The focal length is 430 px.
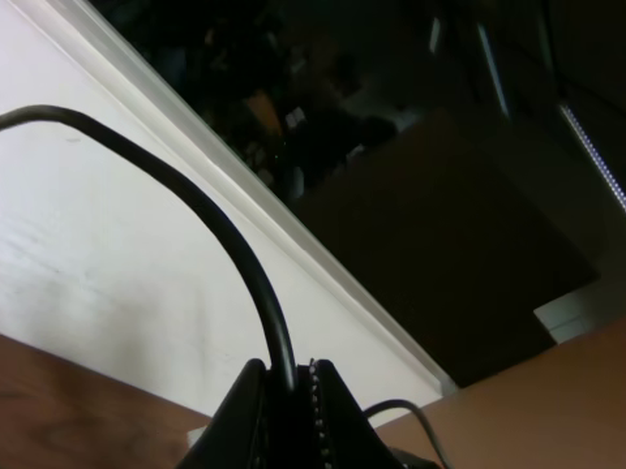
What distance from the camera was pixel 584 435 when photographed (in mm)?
784

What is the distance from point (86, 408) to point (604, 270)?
1.05 metres

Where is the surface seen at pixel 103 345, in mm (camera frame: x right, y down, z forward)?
(-295, 157, 579)

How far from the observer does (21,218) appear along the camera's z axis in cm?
41.5

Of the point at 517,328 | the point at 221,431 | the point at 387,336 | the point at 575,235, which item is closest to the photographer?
the point at 221,431

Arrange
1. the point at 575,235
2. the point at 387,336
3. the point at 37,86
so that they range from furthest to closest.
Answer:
1. the point at 575,235
2. the point at 387,336
3. the point at 37,86

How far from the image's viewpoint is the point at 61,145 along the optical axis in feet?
1.23

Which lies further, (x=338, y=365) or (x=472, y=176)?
(x=472, y=176)

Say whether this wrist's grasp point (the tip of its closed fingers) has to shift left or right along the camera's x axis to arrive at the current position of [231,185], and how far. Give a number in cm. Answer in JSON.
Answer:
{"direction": "left", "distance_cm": 8.3}

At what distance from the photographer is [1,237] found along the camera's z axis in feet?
1.39

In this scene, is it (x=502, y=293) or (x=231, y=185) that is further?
(x=502, y=293)

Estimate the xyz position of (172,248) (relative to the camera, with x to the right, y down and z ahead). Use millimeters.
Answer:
(-164, 16, 486)

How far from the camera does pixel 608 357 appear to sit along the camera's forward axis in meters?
0.83

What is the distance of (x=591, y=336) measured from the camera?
862 mm

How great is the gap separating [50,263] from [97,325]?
0.12 metres

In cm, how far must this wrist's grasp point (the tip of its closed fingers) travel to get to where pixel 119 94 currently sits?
34.4

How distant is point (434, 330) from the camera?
0.98 meters

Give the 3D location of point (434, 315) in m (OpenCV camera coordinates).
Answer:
(0.276, 0.186, 0.979)

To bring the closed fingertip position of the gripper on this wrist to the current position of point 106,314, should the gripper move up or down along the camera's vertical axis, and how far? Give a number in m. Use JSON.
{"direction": "down", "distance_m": 0.071}

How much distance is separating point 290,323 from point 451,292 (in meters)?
0.51

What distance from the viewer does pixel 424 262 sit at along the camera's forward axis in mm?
999

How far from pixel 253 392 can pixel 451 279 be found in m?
0.99

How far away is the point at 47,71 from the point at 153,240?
0.20 m

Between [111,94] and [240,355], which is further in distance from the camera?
[240,355]

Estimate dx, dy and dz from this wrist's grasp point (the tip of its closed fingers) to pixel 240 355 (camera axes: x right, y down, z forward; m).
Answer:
(-0.110, 0.158, 0.573)

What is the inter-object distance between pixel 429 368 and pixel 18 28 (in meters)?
0.86

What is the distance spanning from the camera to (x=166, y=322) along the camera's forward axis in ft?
1.89
